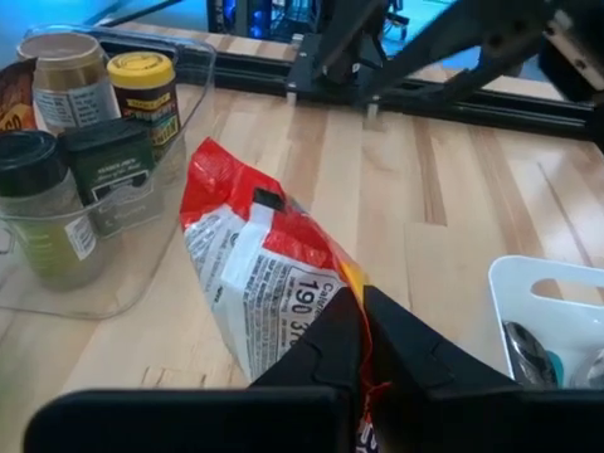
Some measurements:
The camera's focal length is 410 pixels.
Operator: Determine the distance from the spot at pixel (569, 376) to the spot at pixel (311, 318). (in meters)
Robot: 0.259 m
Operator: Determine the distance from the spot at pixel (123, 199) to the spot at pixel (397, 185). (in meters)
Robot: 0.263 m
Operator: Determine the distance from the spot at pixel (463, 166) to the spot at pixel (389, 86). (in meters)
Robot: 0.328 m
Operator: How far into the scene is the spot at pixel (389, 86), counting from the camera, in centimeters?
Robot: 17.7 cm
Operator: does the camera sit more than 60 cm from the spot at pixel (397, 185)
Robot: No
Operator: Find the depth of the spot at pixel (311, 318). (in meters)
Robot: 0.115 m
